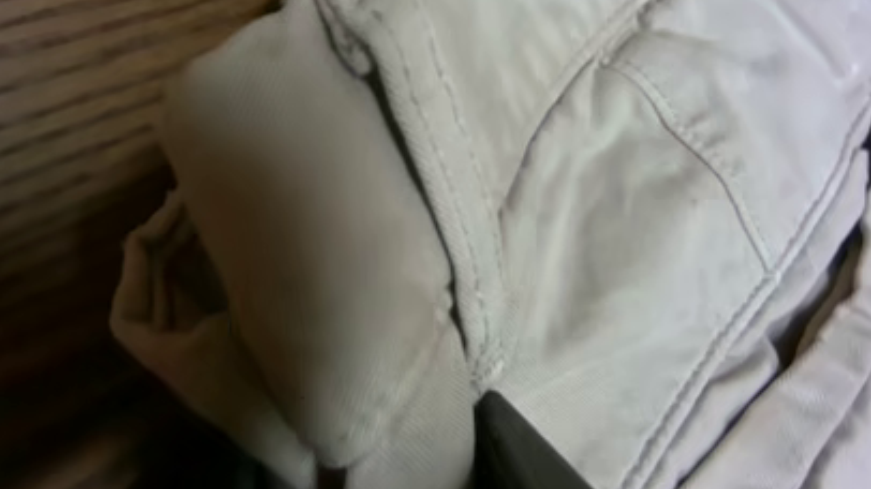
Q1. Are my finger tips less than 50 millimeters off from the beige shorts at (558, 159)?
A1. No

